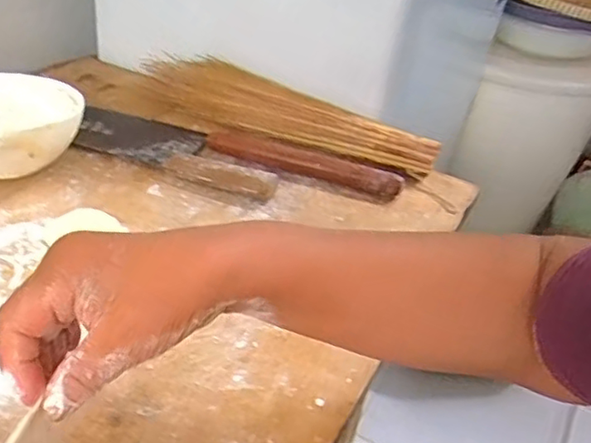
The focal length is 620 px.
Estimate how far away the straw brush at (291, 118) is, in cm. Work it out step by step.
Edge pixels: (141, 71), (440, 156)
Real size parallel to the image plane: about 38.5 cm
Size in the image = sqrt((440 - 141)^2 + (156 - 71)^2) = 311 px
Depth = focal length * real size / size in the image = 620 * 38.5 / 311 = 76.8 cm
